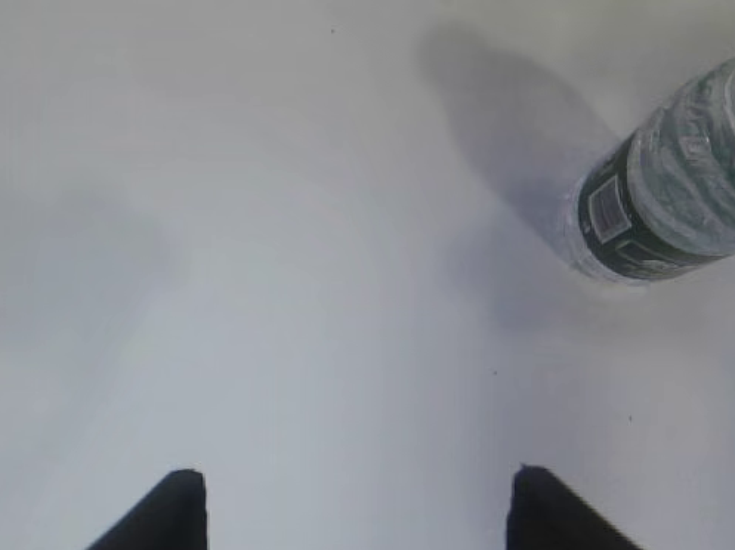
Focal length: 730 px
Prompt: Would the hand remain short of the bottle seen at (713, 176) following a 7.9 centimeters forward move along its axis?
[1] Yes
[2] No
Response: [1]

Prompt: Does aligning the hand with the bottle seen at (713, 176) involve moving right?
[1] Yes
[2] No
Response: [1]

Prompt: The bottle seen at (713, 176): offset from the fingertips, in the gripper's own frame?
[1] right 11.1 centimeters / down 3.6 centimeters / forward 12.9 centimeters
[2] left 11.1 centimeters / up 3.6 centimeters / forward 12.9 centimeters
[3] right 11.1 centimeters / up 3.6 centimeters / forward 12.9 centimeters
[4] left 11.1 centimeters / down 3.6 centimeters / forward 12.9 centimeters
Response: [3]

